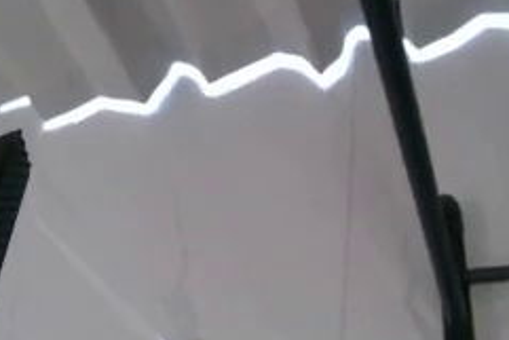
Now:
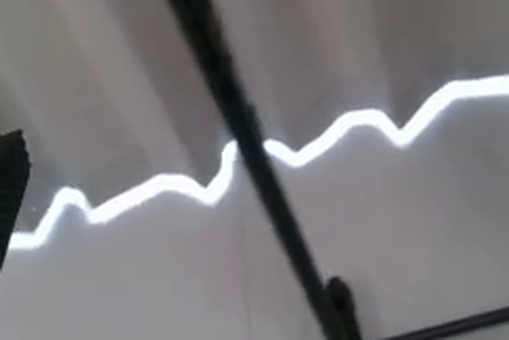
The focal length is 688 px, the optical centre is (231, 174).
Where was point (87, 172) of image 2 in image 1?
[205, 44]
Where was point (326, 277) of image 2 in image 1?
[440, 192]
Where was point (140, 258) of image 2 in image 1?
[244, 145]
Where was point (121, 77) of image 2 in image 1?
out of view
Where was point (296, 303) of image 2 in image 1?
[400, 212]
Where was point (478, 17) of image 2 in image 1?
out of view
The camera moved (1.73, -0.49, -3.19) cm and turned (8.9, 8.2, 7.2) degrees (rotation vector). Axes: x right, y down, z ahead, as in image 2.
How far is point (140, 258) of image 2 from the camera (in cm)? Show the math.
Match in image 1: (244, 145)
Lens distortion: small
Without the rotation = (244, 145) rotated by (-8.9, -8.2, -7.2) degrees = (148, 257)
Shift in x = 148 - 140 = 8 px, too small to triangulate
Depth by eye ≈ 113.0 cm
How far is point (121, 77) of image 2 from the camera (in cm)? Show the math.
Match in image 1: out of view, so can't triangulate
Depth by eye ≈ 113.8 cm
